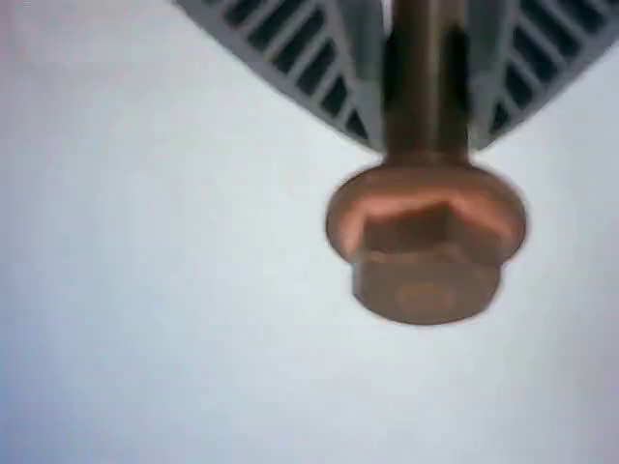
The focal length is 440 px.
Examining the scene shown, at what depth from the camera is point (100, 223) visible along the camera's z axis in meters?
0.19

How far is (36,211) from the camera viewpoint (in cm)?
18.8

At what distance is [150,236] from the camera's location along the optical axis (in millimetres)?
192

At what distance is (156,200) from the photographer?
0.18 meters
